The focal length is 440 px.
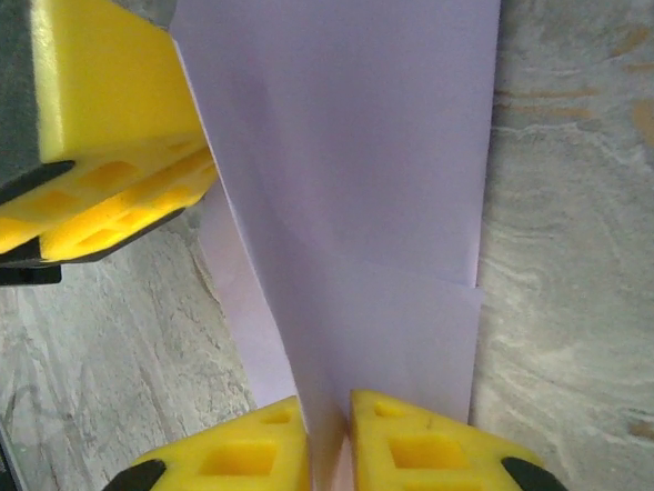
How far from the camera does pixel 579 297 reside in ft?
0.24

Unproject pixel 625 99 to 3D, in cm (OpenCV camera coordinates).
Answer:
(4.8, -2.4, 7.0)

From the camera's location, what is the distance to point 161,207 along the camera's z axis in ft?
0.39

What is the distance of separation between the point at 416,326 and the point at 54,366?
0.25 m

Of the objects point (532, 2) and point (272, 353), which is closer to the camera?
point (532, 2)

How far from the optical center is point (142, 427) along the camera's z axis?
175 mm

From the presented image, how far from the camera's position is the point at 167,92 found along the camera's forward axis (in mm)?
88

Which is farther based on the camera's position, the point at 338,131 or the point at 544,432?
the point at 338,131

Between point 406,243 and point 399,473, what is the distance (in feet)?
0.15

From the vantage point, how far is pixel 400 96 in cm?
9.4

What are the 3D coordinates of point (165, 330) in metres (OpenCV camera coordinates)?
(-0.062, 0.033, 0.167)

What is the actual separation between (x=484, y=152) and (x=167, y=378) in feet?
0.46

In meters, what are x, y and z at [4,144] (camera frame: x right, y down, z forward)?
(-0.055, -0.017, 0.074)

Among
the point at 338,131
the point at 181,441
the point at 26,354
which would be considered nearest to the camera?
the point at 181,441

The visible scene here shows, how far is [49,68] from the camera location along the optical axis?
0.241 ft

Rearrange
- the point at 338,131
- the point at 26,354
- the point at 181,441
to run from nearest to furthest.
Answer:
the point at 181,441, the point at 338,131, the point at 26,354

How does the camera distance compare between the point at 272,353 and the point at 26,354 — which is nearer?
the point at 272,353

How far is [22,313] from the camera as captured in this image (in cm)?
31.6

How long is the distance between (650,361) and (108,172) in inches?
3.99

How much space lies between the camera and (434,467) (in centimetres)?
7.2

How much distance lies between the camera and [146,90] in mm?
84

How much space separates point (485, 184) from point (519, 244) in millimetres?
14
